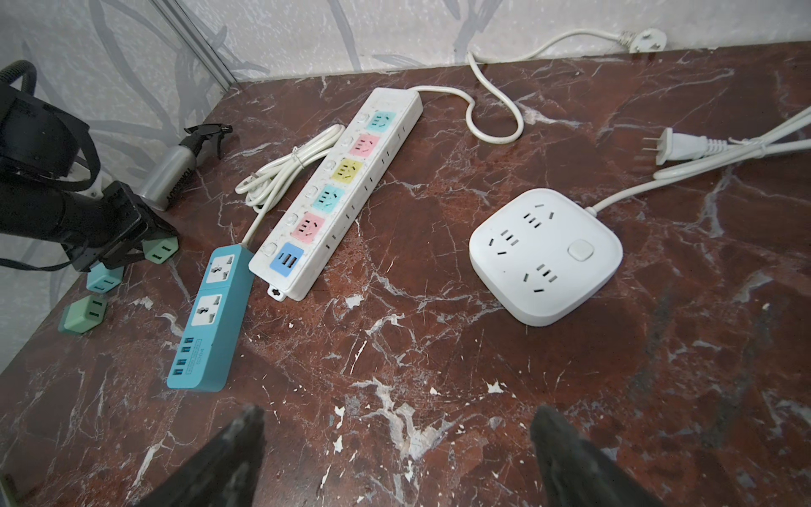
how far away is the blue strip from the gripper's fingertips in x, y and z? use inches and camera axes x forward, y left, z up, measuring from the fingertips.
(9.1, 8.0, -0.6)
